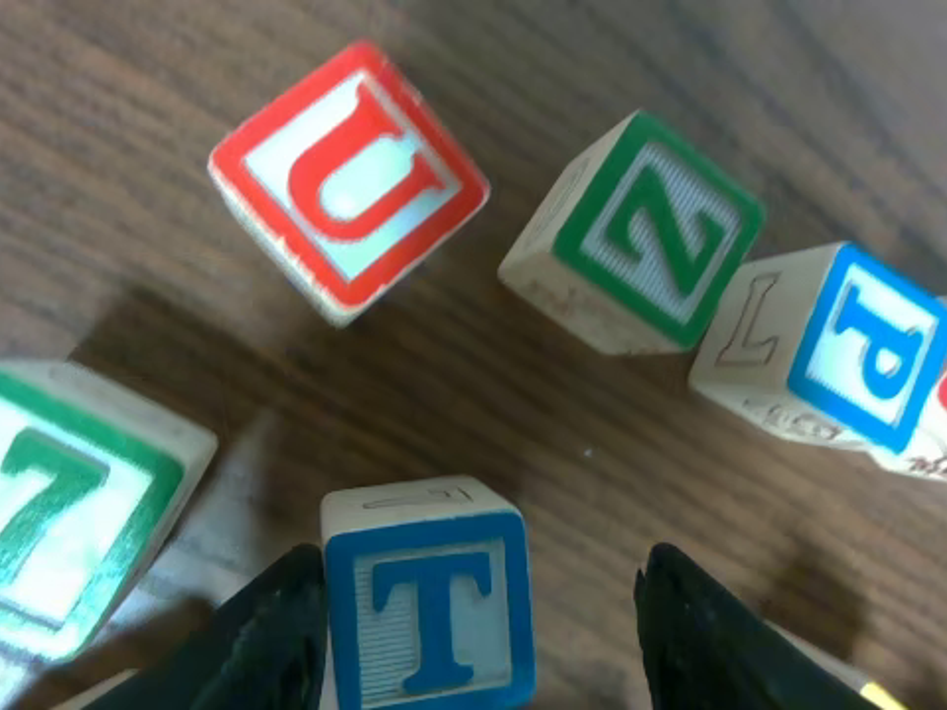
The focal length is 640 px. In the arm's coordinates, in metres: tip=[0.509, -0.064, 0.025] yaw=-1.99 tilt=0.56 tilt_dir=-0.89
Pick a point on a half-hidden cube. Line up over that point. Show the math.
Half-hidden cube: at (427, 568)
Spot straight below the gripper: (471, 582)
Gap right in the picture ≈ -0.007 m
Gap up in the picture ≈ 0.003 m
Picture right, in the arm's axes = (cos(yaw), sin(yaw)) = (cos(-1.99), sin(-1.99)) = (-0.407, -0.913)
Picture up, in the arm's axes = (-sin(yaw), cos(yaw)) = (0.913, -0.407)
Move = gap right × picture right + gap up × picture up = -0.007 × (-0.407, -0.913) + 0.003 × (0.913, -0.407) = (0.006, 0.005) m
New position = tip + move = (0.509, -0.064) + (0.006, 0.005) = (0.515, -0.059) m
Length of the move = √(0.006² + 0.005²) = 0.008 m
Lined up before moving (within 0.02 m)? 0.008 < 0.02, so yes
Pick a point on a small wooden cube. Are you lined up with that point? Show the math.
Small wooden cube: at (14, 529)
Spot straight below the gripper: (471, 582)
Gap right in the picture ≈ -0.060 m
Gap up in the picture ≈ 0.011 m
Picture right, in the arm's axes = (cos(yaw), sin(yaw)) = (cos(-1.99), sin(-1.99)) = (-0.407, -0.913)
Picture up, in the arm's axes = (-sin(yaw), cos(yaw)) = (0.913, -0.407)
Move = gap right × picture right + gap up × picture up = -0.060 × (-0.407, -0.913) + 0.011 × (0.913, -0.407) = (0.034, 0.050) m
New position = tip + move = (0.509, -0.064) + (0.034, 0.050) = (0.543, -0.014) m
Length of the move = √(0.034² + 0.050²) = 0.060 m
Lined up (within 0.02 m)? 0.060 ≥ 0.02, so no
